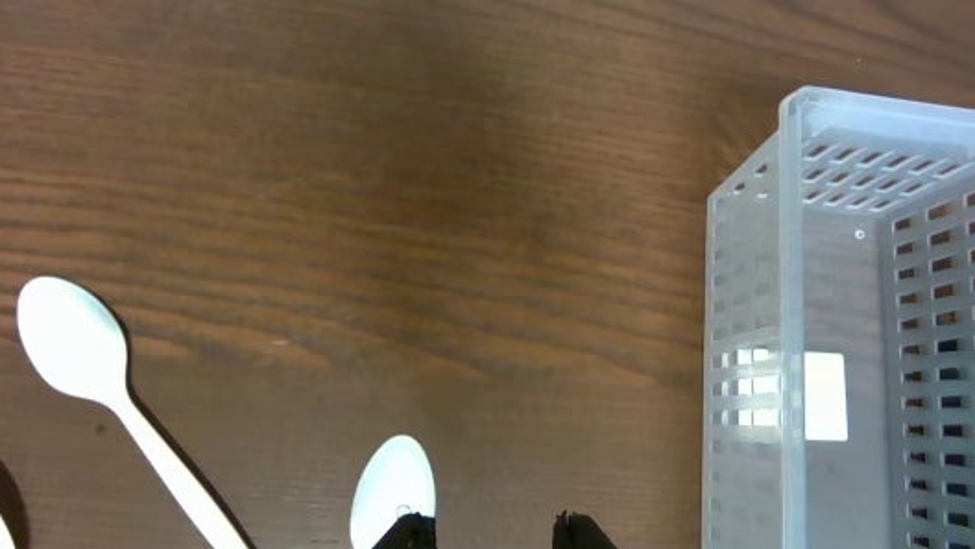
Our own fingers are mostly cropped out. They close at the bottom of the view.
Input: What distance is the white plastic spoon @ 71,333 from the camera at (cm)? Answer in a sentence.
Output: The distance between the camera and the white plastic spoon @ 71,333 comes out to 26.4 cm.
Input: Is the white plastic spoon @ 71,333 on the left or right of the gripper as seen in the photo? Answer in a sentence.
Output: To reach the white plastic spoon @ 71,333, the hand has to go left.
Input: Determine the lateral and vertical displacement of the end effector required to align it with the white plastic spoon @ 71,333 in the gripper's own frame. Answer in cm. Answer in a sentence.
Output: The sideways and vertical offset from the gripper's axis to the white plastic spoon @ 71,333 is 18.5 cm to the left and 4.4 cm down.
